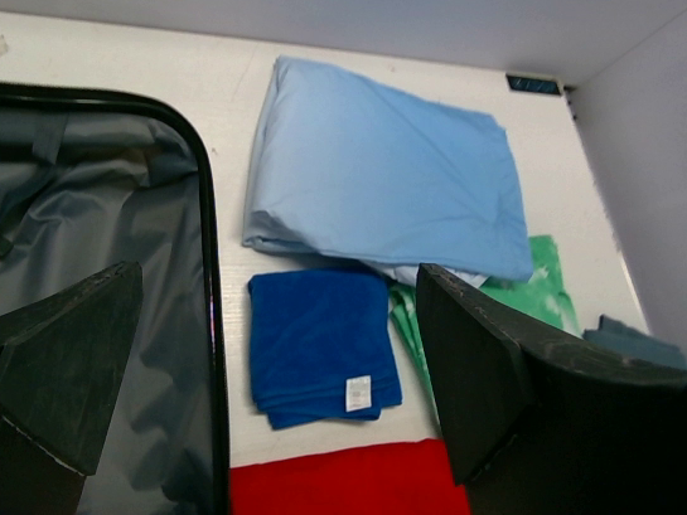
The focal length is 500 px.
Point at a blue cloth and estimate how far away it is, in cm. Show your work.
Pixel: (319, 320)
Opposite edges: (313, 270), (329, 417)
Apparent span = sqrt((329 - 313)**2 + (417 - 270)**2) = 148 px
Actual span ~ 14.8 cm
Distance from the camera = focal length * actual span / apparent span = 500 * 14.8 / 148 = 50.0 cm
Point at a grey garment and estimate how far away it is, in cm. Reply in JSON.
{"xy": [613, 335], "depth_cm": 64.4}
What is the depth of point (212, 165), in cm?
57.2
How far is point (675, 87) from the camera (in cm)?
70.5
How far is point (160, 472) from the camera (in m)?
0.413
